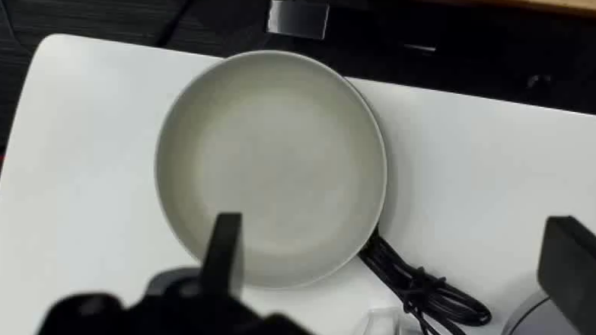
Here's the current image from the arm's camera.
<question>Which one is more in the foreground, point (x=9, y=199) or point (x=419, y=249)?</question>
<answer>point (x=419, y=249)</answer>
<question>Which one is more in the foreground, point (x=86, y=220) or point (x=333, y=268)?</question>
<answer>point (x=333, y=268)</answer>
<question>Which one is more in the foreground, point (x=76, y=277) or point (x=444, y=295)?</question>
<answer>point (x=444, y=295)</answer>
<question>What's the depth to point (x=160, y=78)?</question>
<answer>about 57.2 centimetres</answer>
<question>Based on this photo, what's the distance between point (x=160, y=78) and point (x=76, y=277)?</question>
<answer>about 24.2 centimetres</answer>
<question>Next, the distance between point (x=86, y=220) and point (x=444, y=295).</question>
<answer>about 38.1 centimetres</answer>
